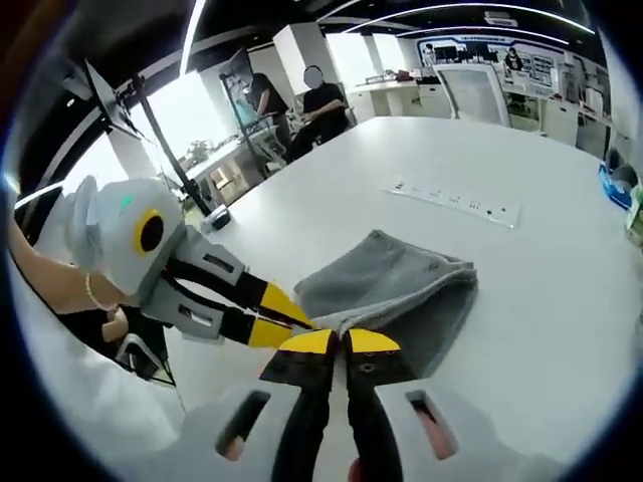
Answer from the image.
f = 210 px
pixel x=409, y=290 depth value (cm) = 22.4
more remote of pixel x=498, y=129 and pixel x=188, y=112 = pixel x=188, y=112
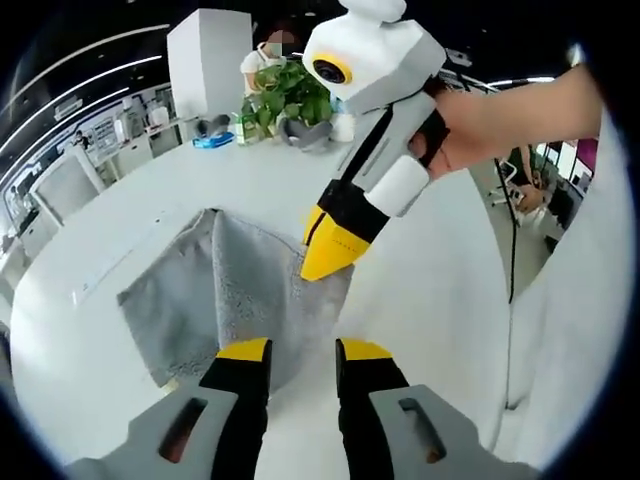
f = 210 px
pixel x=353, y=213 depth value (cm) = 10.8
more remote of pixel x=221, y=76 and pixel x=278, y=414 = pixel x=221, y=76
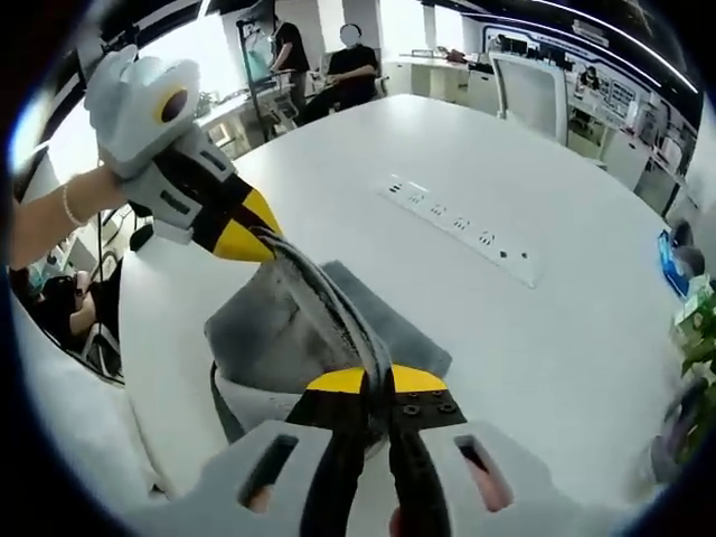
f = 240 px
pixel x=327, y=329 depth value (cm) = 14.5
more remote of pixel x=272, y=77 and pixel x=463, y=308 = pixel x=272, y=77
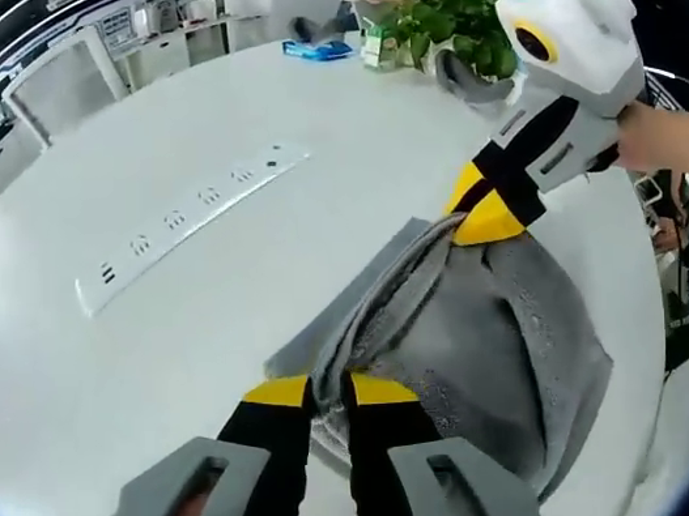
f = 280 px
pixel x=453, y=114 depth value (cm) = 39.8
more remote of pixel x=169, y=443 and pixel x=385, y=46 = pixel x=385, y=46
